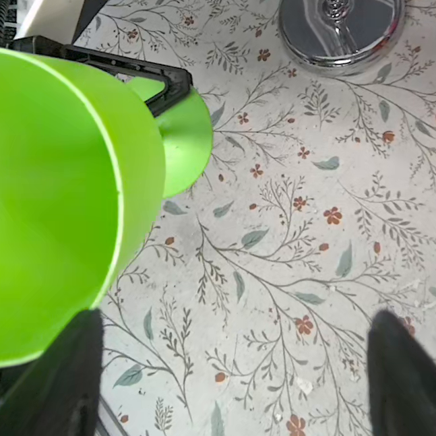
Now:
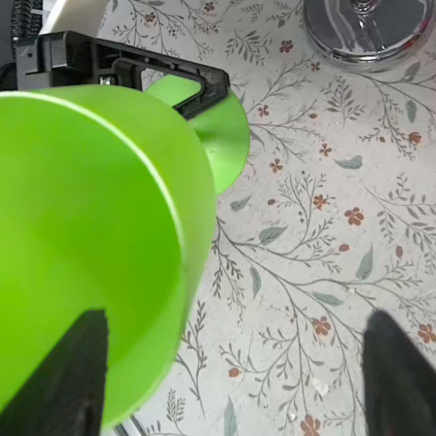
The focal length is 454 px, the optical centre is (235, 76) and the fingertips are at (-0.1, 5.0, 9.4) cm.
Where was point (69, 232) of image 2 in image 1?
[35, 201]
